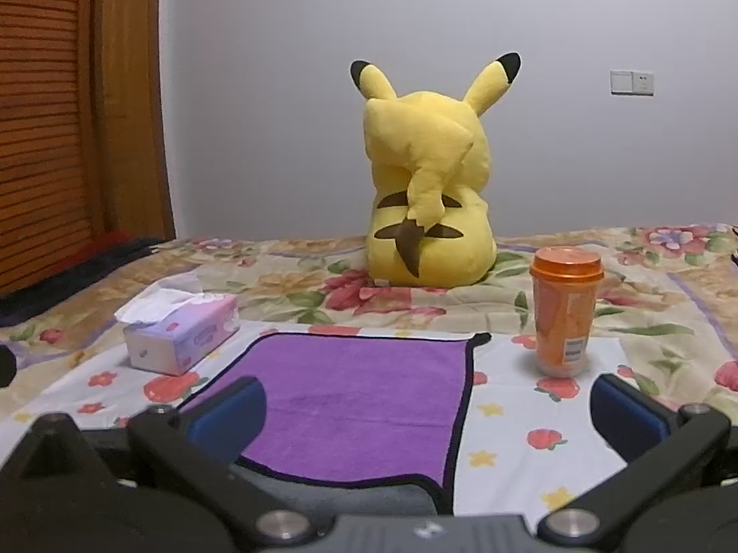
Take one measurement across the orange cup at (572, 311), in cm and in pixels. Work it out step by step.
Actual size ≈ 6.5 cm
Opposite edges: (535, 311), (594, 311)
Apparent size = 594 - 535 = 59 px
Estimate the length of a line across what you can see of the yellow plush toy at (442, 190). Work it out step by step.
Actual size ≈ 35.8 cm
Opposite edges: (437, 93), (447, 287)
Apparent size = sqrt((447 - 437)^2 + (287 - 93)^2) = 194 px
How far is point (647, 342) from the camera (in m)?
0.619
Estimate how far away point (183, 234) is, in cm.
208.6
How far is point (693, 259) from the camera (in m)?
0.943
